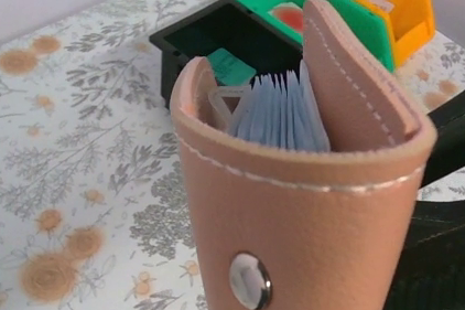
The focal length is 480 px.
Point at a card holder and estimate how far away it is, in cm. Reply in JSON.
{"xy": [298, 213], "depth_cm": 4.5}
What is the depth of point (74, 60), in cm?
53.3
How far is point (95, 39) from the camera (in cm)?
55.6
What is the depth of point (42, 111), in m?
0.486
